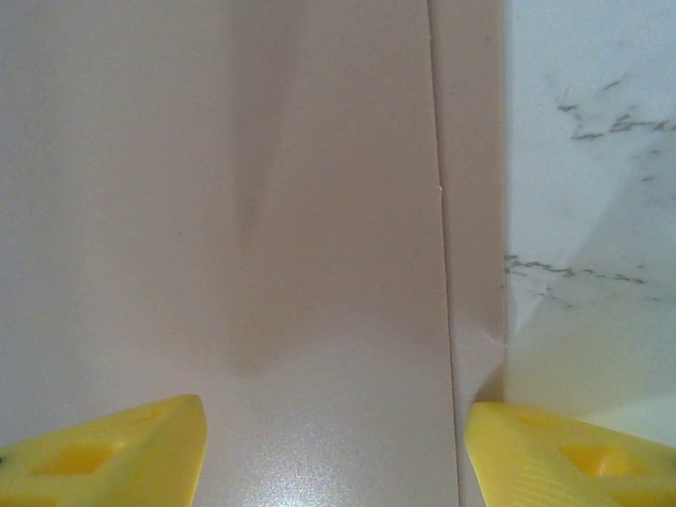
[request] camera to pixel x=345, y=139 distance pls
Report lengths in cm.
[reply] 7.5 cm.
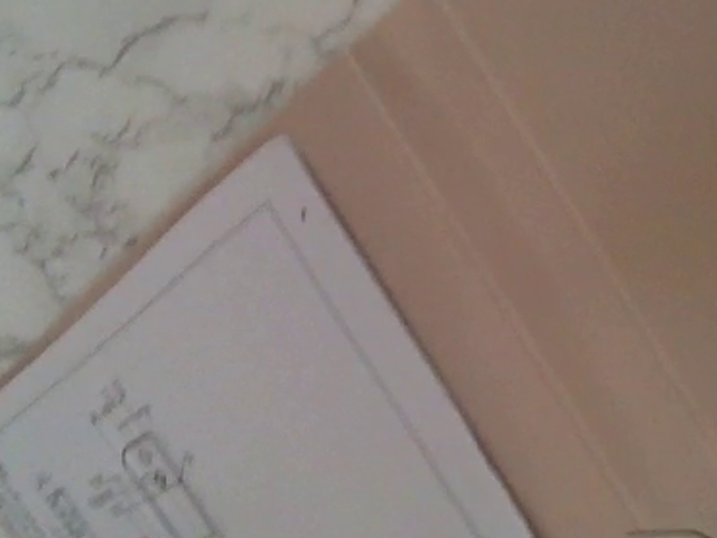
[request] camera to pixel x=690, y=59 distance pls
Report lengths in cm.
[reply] 10.7 cm.
